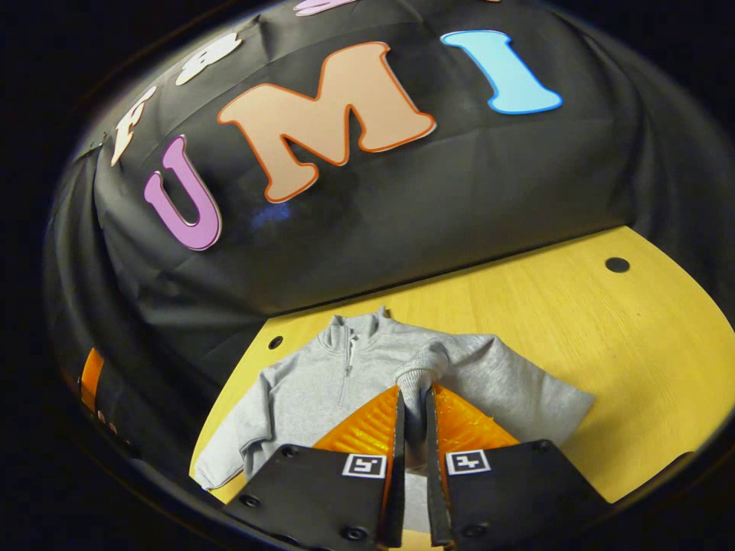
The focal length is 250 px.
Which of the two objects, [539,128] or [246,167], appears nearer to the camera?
[539,128]

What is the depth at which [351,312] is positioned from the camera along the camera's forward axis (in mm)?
606

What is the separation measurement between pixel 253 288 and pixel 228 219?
23.8 centimetres

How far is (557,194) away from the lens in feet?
1.16

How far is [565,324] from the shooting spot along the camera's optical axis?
10.69 inches

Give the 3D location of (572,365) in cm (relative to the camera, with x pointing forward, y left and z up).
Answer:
(21.4, -25.9, -13.5)

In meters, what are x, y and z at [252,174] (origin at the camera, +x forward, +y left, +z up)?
(0.451, 0.261, 0.246)

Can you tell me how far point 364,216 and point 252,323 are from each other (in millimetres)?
568

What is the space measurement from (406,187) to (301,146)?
9.19 inches

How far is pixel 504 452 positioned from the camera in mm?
51

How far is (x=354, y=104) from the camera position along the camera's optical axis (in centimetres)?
35.1

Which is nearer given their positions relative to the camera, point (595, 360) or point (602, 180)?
point (595, 360)

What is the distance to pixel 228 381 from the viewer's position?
57.2 cm

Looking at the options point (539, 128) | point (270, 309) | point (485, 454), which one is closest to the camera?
point (485, 454)

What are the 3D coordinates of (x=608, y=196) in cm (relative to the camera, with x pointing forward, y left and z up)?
(31.0, -51.2, 21.1)

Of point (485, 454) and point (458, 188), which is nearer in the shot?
point (485, 454)

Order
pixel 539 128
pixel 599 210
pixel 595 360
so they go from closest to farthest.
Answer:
1. pixel 595 360
2. pixel 539 128
3. pixel 599 210

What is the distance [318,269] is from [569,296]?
534 mm

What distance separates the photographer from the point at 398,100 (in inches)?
13.22

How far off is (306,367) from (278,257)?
0.30m

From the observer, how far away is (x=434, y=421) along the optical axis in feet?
0.28

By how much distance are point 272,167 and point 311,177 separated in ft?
0.32

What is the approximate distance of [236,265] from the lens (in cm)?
60.4
